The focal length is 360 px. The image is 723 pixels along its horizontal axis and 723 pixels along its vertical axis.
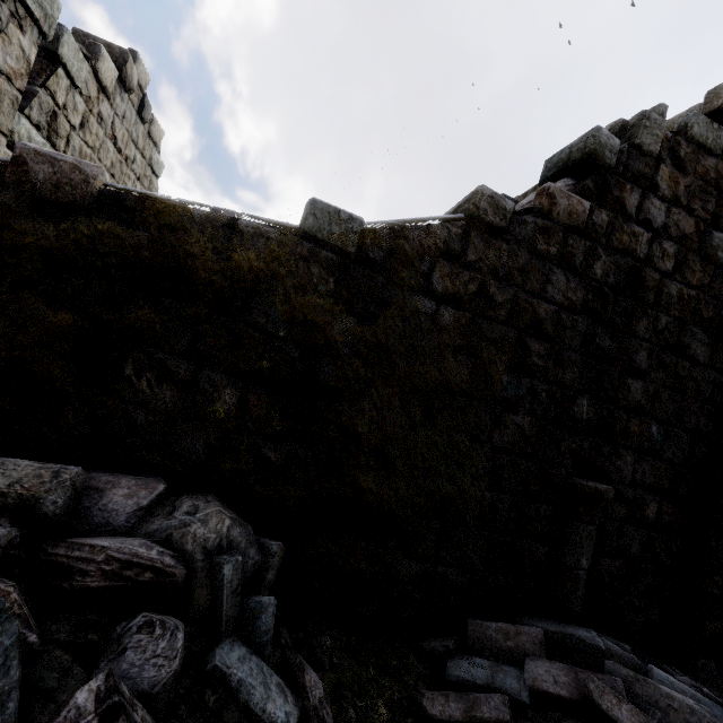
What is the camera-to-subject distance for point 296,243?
127 inches

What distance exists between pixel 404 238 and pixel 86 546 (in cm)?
329

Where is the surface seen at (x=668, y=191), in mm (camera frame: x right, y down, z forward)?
(3599, -1995, 4242)

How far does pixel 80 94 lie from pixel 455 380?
6.02 m

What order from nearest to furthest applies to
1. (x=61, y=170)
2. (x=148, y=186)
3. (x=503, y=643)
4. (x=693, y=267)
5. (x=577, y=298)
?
1. (x=61, y=170)
2. (x=503, y=643)
3. (x=577, y=298)
4. (x=693, y=267)
5. (x=148, y=186)

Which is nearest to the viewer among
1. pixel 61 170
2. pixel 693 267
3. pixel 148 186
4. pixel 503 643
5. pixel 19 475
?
pixel 19 475

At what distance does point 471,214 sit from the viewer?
363cm

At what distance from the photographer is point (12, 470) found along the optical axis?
2.11 m

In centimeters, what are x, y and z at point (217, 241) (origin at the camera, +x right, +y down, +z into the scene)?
(-121, -101, 304)

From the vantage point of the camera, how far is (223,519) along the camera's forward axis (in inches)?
101

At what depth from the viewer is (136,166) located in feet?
22.2

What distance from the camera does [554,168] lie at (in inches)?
175

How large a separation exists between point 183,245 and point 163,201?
14.8 inches

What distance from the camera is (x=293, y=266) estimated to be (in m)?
3.19

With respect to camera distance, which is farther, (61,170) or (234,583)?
(61,170)

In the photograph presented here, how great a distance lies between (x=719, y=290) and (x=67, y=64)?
8324 millimetres

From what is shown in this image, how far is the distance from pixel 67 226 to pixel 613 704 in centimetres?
530

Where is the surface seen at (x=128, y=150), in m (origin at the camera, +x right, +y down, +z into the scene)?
(-4.09, -3.69, 6.33)

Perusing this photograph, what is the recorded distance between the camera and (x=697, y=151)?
4328mm

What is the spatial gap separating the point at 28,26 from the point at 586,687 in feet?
23.6

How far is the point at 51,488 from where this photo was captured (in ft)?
6.78

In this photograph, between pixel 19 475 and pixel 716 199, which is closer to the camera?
pixel 19 475

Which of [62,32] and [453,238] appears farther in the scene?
[62,32]
